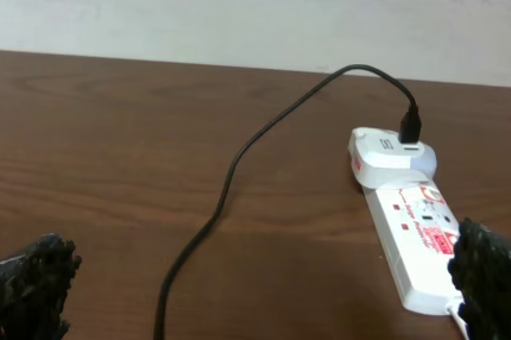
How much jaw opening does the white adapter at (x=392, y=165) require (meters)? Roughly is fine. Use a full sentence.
The physical width of the white adapter at (x=392, y=165) comes out to 0.06 meters.
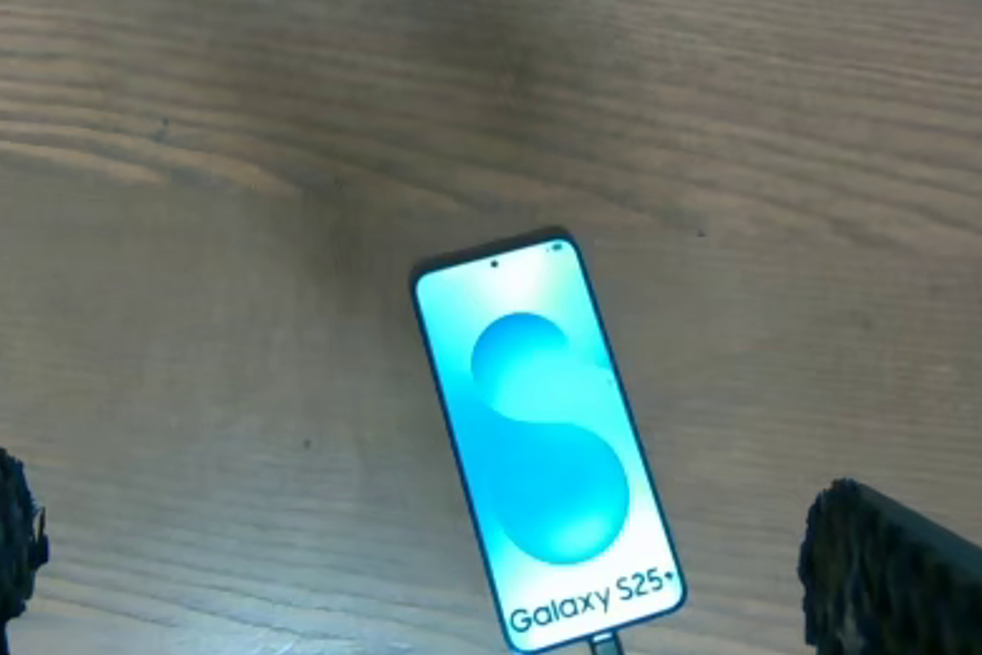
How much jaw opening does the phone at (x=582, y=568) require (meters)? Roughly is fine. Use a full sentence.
The physical width of the phone at (x=582, y=568) comes out to 0.07 meters.
